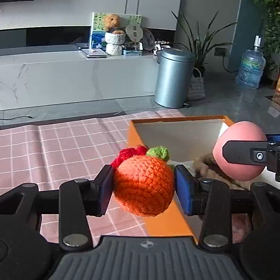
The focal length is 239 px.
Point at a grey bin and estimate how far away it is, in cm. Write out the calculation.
Location: (174, 78)
Edge pixels: (157, 76), (190, 79)
Size in pixels = sqrt((190 - 157)^2 + (79 - 76)^2) = 33 px
Real size ≈ 23.6 cm
Depth = focal length * real size / size in pixels = 239 * 23.6 / 33 = 170.9 cm
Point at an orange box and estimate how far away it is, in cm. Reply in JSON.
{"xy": [177, 121], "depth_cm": 45.3}
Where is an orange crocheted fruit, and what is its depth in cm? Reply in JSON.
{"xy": [142, 185], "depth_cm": 12.6}
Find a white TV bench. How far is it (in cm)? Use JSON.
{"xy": [34, 80], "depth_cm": 139.2}
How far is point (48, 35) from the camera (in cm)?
155.2
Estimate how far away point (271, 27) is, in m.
2.292
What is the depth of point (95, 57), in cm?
157.2
